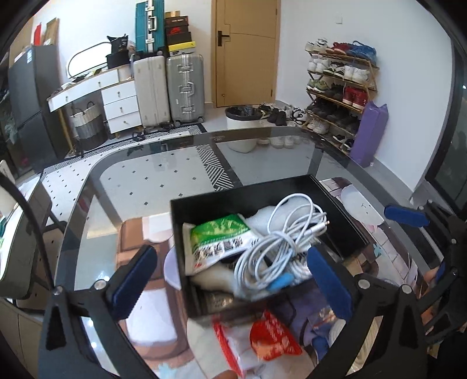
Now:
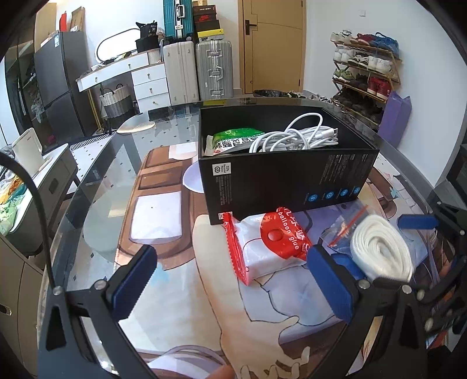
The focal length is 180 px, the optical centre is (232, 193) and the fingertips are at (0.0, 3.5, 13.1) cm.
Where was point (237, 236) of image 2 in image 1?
[229, 346]
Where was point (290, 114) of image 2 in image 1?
[274, 190]
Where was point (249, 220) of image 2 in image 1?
[238, 332]
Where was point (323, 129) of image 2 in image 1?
[312, 224]
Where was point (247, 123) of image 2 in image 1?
[227, 204]
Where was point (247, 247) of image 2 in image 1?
[240, 359]
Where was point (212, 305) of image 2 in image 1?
out of view
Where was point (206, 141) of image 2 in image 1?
[182, 234]
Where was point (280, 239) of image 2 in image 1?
[268, 346]
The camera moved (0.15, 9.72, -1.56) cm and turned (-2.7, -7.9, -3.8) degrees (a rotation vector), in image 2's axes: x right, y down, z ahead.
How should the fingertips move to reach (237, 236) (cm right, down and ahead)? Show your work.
Match in image 1: (229, 346)
Lens distortion: too large to triangulate
Depth ~ 13.6 cm
Right of the camera = (x - centre x) * depth / focal length = (237 - 232) * 13.6 / 180 = 0.4 cm
Down from the camera = (y - centre y) * depth / focal length = (236 - 193) * 13.6 / 180 = 3.2 cm
Offset = (right, down, depth) - fingertips = (0.4, 3.2, 13.6) - (0.0, 3.5, 13.1) = (0.4, -0.3, 0.5) cm
Between the fingers? maybe
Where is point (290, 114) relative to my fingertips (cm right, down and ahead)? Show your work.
Match in image 1: (274, 190)
Lens distortion: too large to triangulate
Depth ~ 21.5 cm
Right of the camera ~ 7.7 cm
Down from the camera ~ -10.7 cm
Offset = (right, down, depth) - fingertips = (7.7, -10.7, 21.5) - (0.0, 3.5, 13.1) = (7.7, -14.2, 8.4) cm
Between the fingers? no
